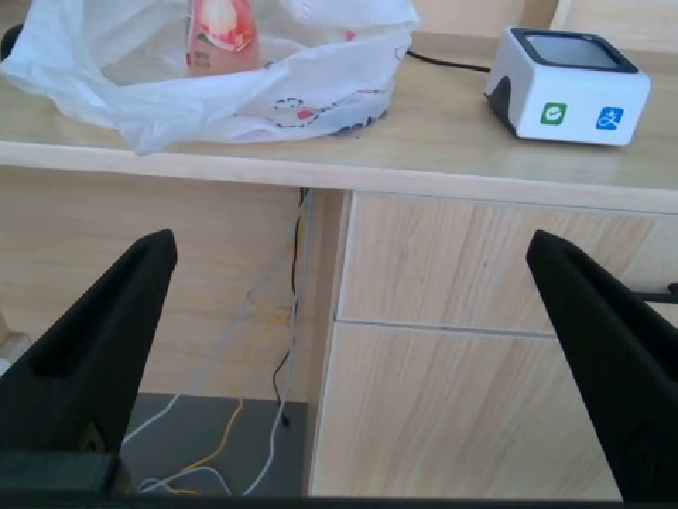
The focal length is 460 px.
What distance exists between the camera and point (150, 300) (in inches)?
4.28

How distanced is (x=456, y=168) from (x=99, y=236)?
0.80 meters

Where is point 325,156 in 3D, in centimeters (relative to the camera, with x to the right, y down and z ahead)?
(-1.0, -6.9, 32.5)

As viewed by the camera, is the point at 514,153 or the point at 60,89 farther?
the point at 514,153

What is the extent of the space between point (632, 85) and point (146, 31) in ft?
1.38

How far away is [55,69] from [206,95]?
0.281 ft

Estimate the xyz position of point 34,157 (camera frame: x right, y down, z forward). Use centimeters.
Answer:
(-21.1, -6.7, 30.7)

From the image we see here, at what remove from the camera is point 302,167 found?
1.027 feet

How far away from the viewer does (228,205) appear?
2.777ft

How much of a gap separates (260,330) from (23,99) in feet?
2.43

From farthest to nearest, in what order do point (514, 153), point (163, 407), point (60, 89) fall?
point (163, 407) → point (514, 153) → point (60, 89)

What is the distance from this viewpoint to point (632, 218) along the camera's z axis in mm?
348

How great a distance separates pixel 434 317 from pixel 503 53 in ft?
0.79

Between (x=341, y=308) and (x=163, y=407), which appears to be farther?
(x=163, y=407)

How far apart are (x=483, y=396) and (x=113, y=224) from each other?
74.2cm

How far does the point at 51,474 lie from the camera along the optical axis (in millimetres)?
60

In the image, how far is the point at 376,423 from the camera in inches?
19.62

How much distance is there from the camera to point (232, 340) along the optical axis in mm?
1064

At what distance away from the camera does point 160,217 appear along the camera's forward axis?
864 mm

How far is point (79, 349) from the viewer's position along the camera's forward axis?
86mm

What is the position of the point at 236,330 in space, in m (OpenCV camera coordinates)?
(-0.238, 0.175, 1.043)

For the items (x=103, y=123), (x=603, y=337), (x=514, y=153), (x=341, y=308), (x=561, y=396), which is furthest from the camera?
(x=561, y=396)

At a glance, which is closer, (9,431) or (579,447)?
(9,431)
